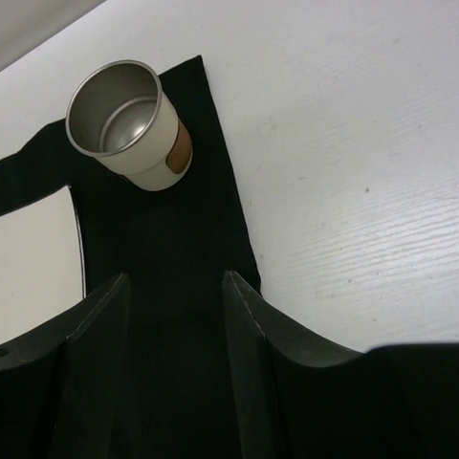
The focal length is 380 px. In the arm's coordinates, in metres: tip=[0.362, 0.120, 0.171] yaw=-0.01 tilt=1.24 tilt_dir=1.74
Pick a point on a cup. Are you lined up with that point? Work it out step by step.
Cup: at (124, 123)
Going straight down, the gripper lands at: (274, 314)
Gap right in the image ≈ -0.102 m
Gap up in the image ≈ 0.159 m
Image right, in the arm's axes = (cos(yaw), sin(yaw)) = (cos(-0.01), sin(-0.01)) = (1.000, -0.010)
Image up, in the arm's axes = (-sin(yaw), cos(yaw)) = (0.010, 1.000)
Move = gap right × image right + gap up × image up = -0.102 × (1.000, -0.010) + 0.159 × (0.010, 1.000) = (-0.100, 0.160) m
Target = tip + move = (0.362, 0.120) + (-0.100, 0.160) = (0.262, 0.280) m
Distance to move = √((-0.100)² + 0.160²) = 0.189 m
Lined up (within 0.02 m)? 0.189 ≥ 0.02, so no
